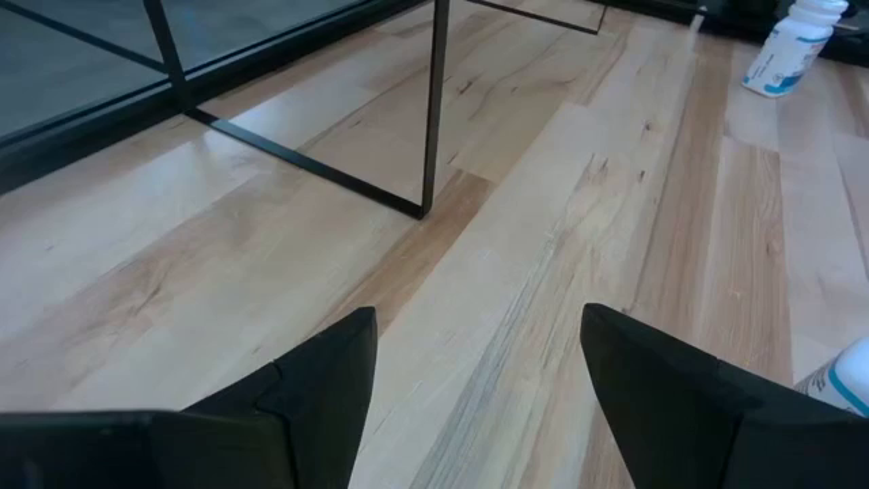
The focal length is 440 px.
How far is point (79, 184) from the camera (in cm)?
25.6
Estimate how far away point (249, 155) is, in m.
0.290
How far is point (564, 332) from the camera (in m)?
0.212
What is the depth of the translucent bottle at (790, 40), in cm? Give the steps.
Real size ≈ 4.5 cm
Opposite edges: (773, 29), (815, 57)
Apparent size = √((815 − 773)² + (57 − 29)²) = 50 px
Distance = focal length × real size ÷ apparent size = 440 × 4.5 ÷ 50 = 39.6 cm
